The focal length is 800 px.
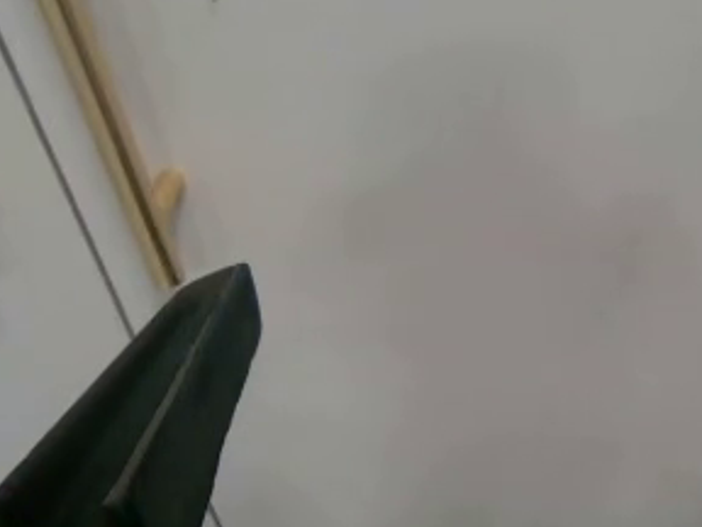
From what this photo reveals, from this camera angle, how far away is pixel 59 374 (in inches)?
13.71

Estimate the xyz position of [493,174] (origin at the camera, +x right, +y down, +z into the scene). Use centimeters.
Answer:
(4.8, -2.9, 25.8)

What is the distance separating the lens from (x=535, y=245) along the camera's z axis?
0.28 metres

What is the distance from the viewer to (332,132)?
25.6 cm

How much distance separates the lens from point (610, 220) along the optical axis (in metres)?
0.26

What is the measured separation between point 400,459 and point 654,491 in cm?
12.8

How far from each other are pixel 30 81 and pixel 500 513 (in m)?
0.28

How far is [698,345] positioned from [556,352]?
0.06m

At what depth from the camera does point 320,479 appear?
0.38m

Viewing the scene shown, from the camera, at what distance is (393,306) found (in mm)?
301

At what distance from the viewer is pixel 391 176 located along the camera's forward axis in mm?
264

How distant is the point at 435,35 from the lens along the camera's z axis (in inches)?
9.06

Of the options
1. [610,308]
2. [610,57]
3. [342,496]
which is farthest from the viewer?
[342,496]

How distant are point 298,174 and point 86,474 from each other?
0.18 meters

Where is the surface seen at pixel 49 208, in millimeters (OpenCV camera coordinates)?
(-99, -18, 291)

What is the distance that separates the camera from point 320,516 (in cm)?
40.1

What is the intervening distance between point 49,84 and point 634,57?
6.90 inches

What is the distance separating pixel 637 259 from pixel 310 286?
0.395 ft

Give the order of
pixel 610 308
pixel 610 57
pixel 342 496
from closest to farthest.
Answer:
pixel 610 57 → pixel 610 308 → pixel 342 496

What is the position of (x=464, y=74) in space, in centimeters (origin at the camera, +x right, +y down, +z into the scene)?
(3.5, -5.6, 23.7)

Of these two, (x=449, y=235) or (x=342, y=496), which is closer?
(x=449, y=235)

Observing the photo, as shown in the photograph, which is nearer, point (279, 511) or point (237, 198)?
point (237, 198)

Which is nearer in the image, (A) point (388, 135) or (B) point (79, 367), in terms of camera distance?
(A) point (388, 135)
